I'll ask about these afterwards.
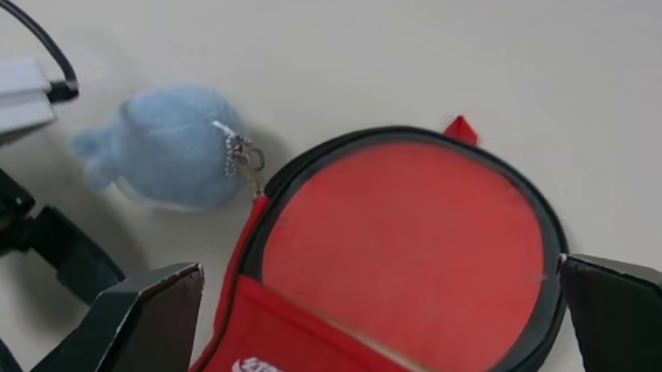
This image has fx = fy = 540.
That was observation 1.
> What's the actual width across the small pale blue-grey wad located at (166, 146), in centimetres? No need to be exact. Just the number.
8
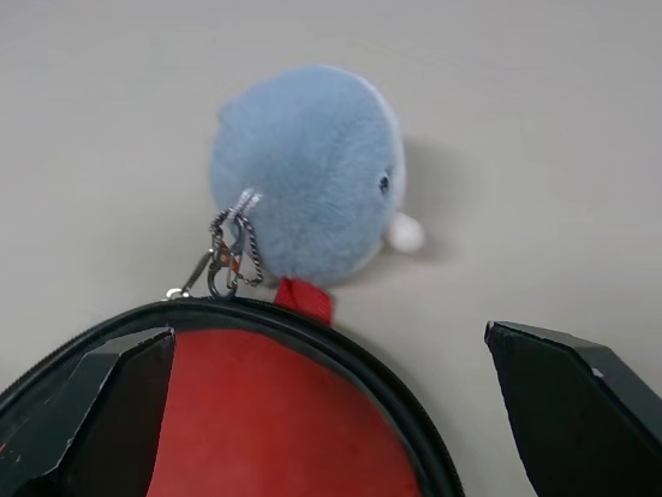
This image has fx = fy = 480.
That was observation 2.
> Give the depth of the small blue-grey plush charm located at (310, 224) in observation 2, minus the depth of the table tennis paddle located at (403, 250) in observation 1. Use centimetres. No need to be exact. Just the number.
-13
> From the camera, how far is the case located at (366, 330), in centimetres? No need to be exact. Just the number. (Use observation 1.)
27
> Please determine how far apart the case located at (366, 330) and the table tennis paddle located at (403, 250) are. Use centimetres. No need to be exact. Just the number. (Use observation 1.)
5
